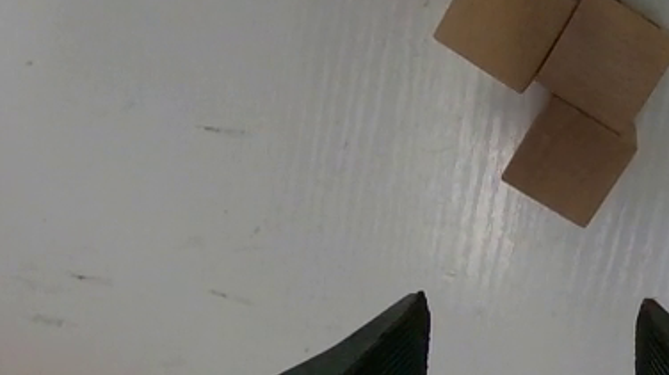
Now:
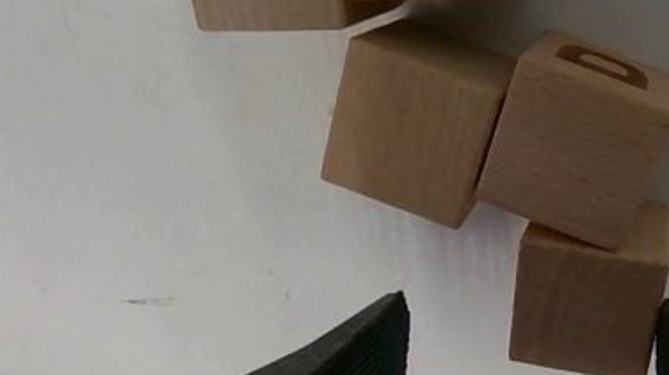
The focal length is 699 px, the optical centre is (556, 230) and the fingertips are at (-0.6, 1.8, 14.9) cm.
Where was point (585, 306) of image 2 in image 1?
[571, 156]
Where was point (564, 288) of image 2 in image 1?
[563, 138]
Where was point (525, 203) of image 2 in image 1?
[568, 89]
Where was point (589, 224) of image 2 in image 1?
[609, 112]
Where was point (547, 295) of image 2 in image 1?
[549, 139]
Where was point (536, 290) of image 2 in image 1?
[544, 133]
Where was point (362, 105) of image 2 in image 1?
out of view
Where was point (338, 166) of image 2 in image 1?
[449, 29]
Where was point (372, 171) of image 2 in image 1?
[473, 38]
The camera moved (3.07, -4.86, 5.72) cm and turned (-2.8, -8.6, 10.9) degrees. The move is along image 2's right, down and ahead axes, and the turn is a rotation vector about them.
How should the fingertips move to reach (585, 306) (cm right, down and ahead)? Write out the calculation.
In image 1: (571, 156)
Lens distortion: small
Without the rotation = (571, 156) rotated by (2.8, 8.6, -10.9) degrees = (659, 109)
Disparity in y = 109 − 306 = -197 px
Pixels from centre = 109 − 230 = -121 px
Depth = (focal length × move down − pixels from centre × move ahead) ÷ disparity = (699 × (-4.86) − (-121) × 5.72) ÷ (-197) = (-3397.14 − (-692.12)) ÷ (-197) = -2705.02 ÷ (-197) = 13.7 cm
Right of the camera = (x − centre x) × depth ÷ focal length = (585 − 556) × 13.7 ÷ 699 = 0.6 cm
Down from the camera = (y − centre y) × depth ÷ focal length = (306 − 230) × 13.7 ÷ 699 = 1.5 cm
From the fingertips = (right, down, depth) − fingertips = (0.6, 1.5, 13.7) − (-0.6, 1.8, 14.9) = (1.2, -0.3, -1.2) cm
Between the fingers? maybe
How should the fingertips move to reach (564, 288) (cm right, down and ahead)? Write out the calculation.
In image 1: (563, 138)
Lens distortion: small
Without the rotation = (563, 138) rotated by (2.8, 8.6, -10.9) degrees = (647, 92)
Disparity in y = 92 − 288 = -196 px
Pixels from centre = 92 − 230 = -138 px
Depth = (focal length × move down − pixels from centre × move ahead) ÷ disparity = (699 × (-4.86) − (-138) × 5.72) ÷ (-196) = (-3397.14 − (-789.36)) ÷ (-196) = -2607.78 ÷ (-196) = 13.3 cm
Right of the camera = (x − centre x) × depth ÷ focal length = (564 − 556) × 13.3 ÷ 699 = 0.2 cm
Down from the camera = (y − centre y) × depth ÷ focal length = (288 − 230) × 13.3 ÷ 699 = 1.1 cm
From the fingertips = (right, down, depth) − fingertips = (0.2, 1.1, 13.3) − (-0.6, 1.8, 14.9) = (0.8, -0.7, -1.6) cm
Between the fingers? maybe
